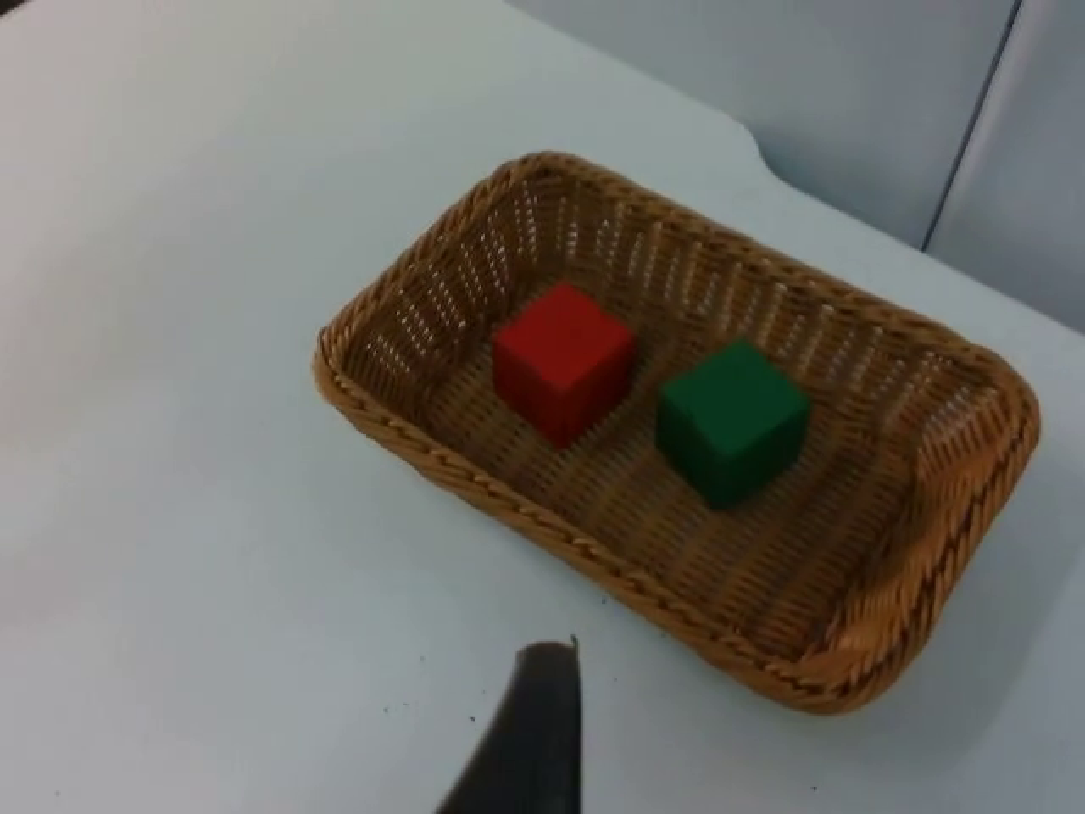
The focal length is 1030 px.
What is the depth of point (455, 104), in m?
0.679
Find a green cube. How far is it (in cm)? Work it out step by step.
Location: (733, 419)
Opposite edges: (674, 467), (785, 379)
Apparent size = √((785 − 674)² + (467 − 379)²) = 142 px
True size ≈ 6.8 cm
Distance from the camera = focal length × true size / apparent size = 1030 × 6.8 / 142 = 49.3 cm
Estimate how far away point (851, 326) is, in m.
0.493
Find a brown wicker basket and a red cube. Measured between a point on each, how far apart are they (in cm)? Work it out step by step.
Brown wicker basket: pixel (811, 589), depth ≈ 46.7 cm
Red cube: pixel (563, 356), depth ≈ 47.9 cm
Gap in the image plane ≈ 15.4 cm
Depth gap = 47.9 − 46.7 = 1.2 cm
Straight-line distance = √(gap in the image plane² + depth gap²) = √(15.4² + 1.2²) = 15.4 cm
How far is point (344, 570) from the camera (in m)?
0.494
